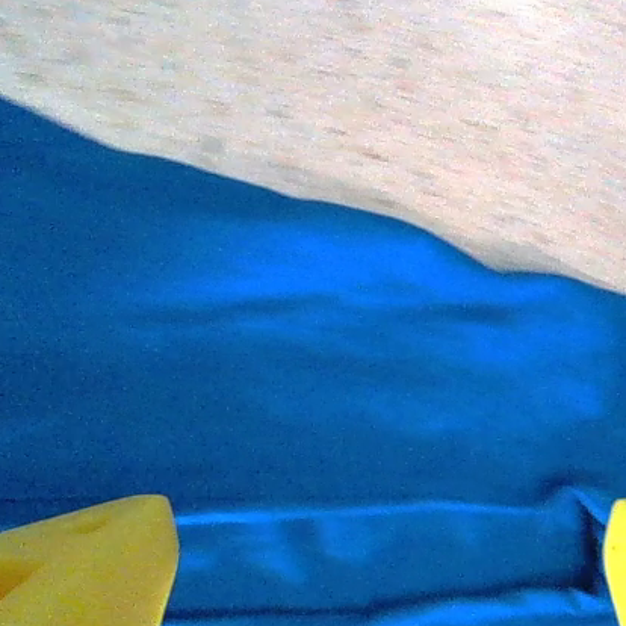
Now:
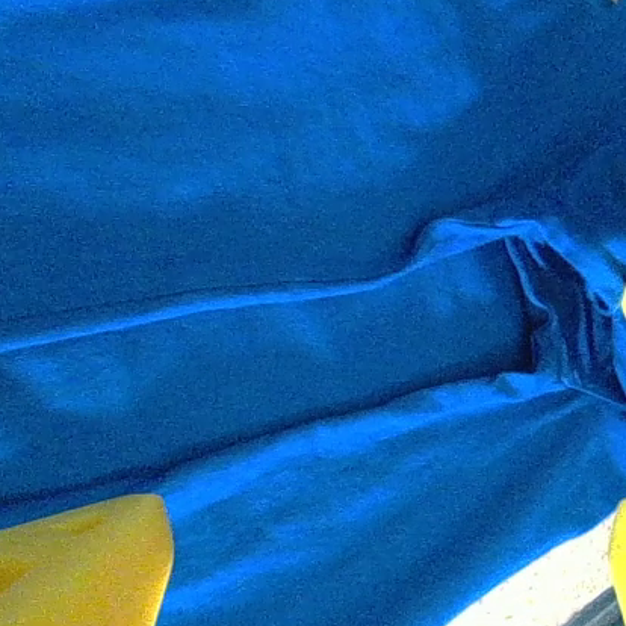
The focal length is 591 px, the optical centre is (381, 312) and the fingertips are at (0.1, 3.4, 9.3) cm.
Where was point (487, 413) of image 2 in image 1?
[553, 618]
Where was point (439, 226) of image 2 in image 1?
[568, 482]
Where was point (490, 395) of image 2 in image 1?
[558, 604]
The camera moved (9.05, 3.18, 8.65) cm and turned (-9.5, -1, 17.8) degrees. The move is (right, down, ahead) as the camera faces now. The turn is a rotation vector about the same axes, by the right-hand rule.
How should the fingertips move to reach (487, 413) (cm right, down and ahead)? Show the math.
Match in image 1: (553, 618)
Lens distortion: small
Corrected for the turn = (553, 618) rotated by (9.5, 1, -17.8) degrees = (620, 442)
Disparity in x = 620 − 487 = 133 px
Pixels from centre = 620 − 381 = 239 px
Depth = (focal length × move right − pixels from centre × move ahead) / disparity = (591 × 9.05 − 239 × 8.65) / 133 = (5348.55 − 2067.35) / 133 = 3281.2 / 133 = 24.7 cm
Right of the camera = (x − centre x) × depth / focal length = (487 − 381) × 24.7 / 591 = 4.4 cm
Down from the camera = (y − centre y) × depth / focal length = (413 − 312) × 24.7 / 591 = 4.2 cm
Offset = (right, down, depth) − fingertips = (4.4, 4.2, 24.7) − (0.1, 3.4, 9.3) = (4.3, 0.8, 15.4) cm
Would closing now pinch that exact spot? no
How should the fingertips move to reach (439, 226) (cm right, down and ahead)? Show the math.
Match in image 1: (568, 482)
Lens distortion: small
Corrected for the turn = (568, 482) rotated by (9.5, 1, -17.8) degrees = (602, 317)
Disparity in x = 602 − 439 = 163 px
Pixels from centre = 602 − 381 = 221 px
Depth = (focal length × move right − pixels from centre × move ahead) / disparity = (591 × 9.05 − 221 × 8.65) / 163 = (5348.55 − 1911.65) / 163 = 3436.9 / 163 = 21.1 cm
Right of the camera = (x − centre x) × depth / focal length = (439 − 381) × 21.1 / 591 = 2.1 cm
Down from the camera = (y − centre y) × depth / focal length = (226 − 312) × 21.1 / 591 = -3.1 cm
Offset = (right, down, depth) − fingertips = (2.1, -3.1, 21.1) − (0.1, 3.4, 9.3) = (2.0, -6.5, 11.8) cm
Would closing now pinch that exact spot? no
